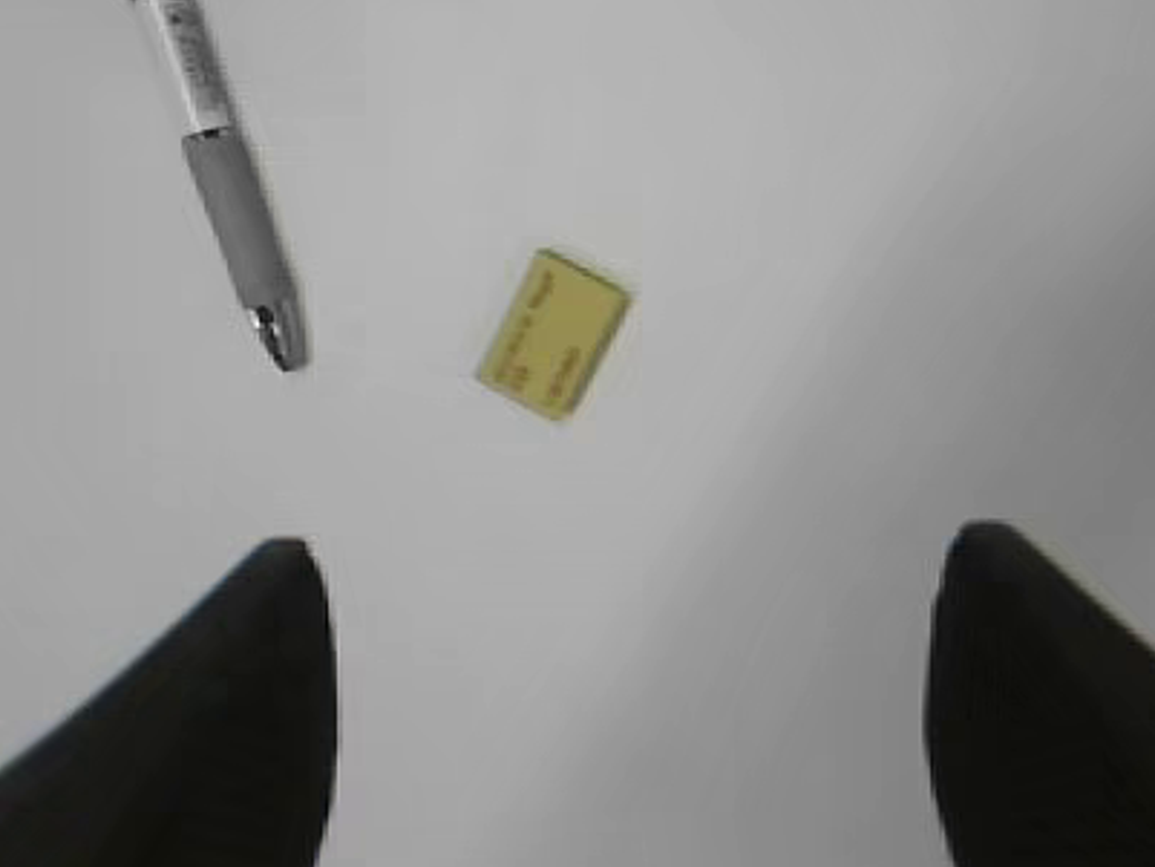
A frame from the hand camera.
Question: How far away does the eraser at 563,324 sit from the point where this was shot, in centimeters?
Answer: I'd say 30.2 cm.

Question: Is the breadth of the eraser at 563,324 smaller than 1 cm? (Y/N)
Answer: N

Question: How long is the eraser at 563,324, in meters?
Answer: 0.033 m or so.

